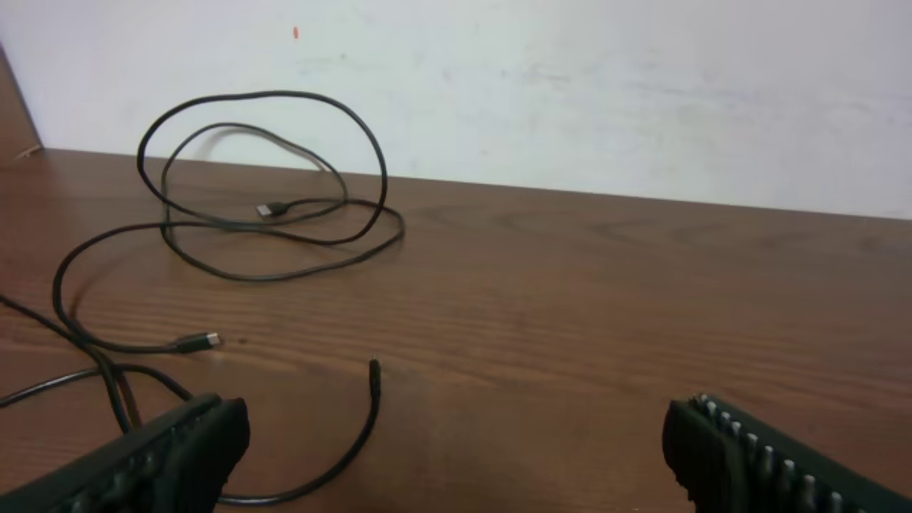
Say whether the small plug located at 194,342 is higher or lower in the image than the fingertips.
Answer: higher
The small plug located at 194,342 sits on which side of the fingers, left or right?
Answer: left
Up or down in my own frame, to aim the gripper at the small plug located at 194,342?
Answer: down
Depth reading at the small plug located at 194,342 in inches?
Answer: 12.7 inches
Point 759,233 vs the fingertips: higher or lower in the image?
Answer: higher
